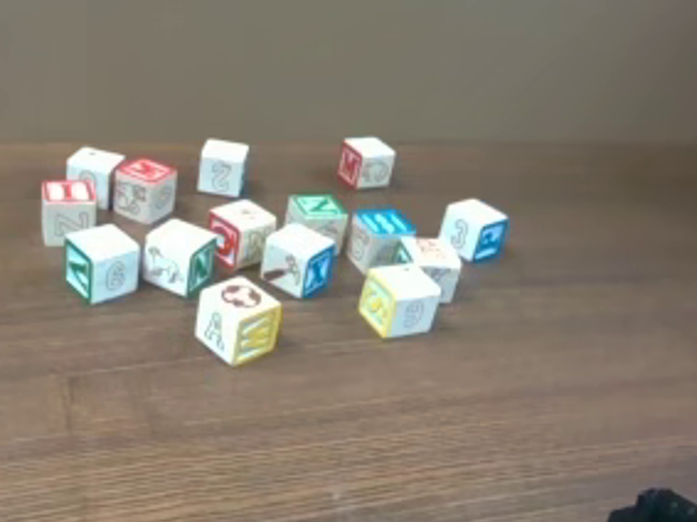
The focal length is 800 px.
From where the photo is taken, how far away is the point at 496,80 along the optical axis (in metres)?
0.73

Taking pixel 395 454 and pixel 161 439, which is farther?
pixel 395 454

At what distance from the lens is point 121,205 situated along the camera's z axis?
50.4 centimetres

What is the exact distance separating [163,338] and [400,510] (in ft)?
0.48

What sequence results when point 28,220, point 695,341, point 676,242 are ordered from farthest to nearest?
point 676,242, point 695,341, point 28,220

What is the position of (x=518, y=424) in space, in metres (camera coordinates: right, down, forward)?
(0.081, 0.079, 0.402)

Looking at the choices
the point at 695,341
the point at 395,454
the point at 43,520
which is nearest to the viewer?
the point at 43,520

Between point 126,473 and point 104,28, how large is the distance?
366 mm

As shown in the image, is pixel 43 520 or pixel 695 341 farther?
pixel 695 341

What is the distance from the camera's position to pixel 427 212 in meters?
0.59

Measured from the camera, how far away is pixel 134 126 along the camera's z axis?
61.3 centimetres

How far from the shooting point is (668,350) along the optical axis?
0.49 meters

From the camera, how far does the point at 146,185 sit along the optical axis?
0.49 m

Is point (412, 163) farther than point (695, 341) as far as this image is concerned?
Yes

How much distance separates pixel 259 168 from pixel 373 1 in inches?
6.56

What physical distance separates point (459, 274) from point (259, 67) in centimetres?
26.0

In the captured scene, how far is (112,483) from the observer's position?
12.32 inches

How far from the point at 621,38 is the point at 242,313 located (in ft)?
1.74

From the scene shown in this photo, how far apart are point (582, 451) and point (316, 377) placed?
130 millimetres

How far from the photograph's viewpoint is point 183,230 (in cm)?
44.8

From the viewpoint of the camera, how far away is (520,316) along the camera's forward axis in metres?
0.49

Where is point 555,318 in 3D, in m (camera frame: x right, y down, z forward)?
(0.122, 0.034, 0.499)

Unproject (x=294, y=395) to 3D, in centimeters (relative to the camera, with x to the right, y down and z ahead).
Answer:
(-2.7, 6.4, 38.4)
